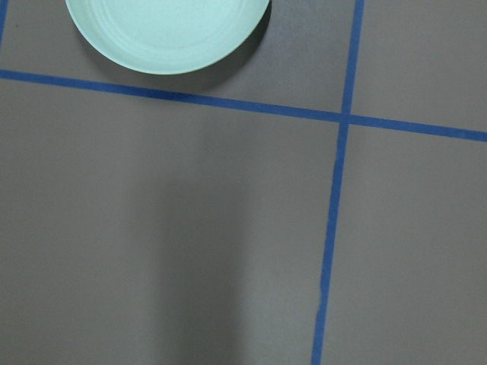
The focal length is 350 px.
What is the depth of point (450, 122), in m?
0.376
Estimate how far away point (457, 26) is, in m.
0.381
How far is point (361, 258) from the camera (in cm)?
37.3
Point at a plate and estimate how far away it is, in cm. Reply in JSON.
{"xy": [161, 37], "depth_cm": 38.8}
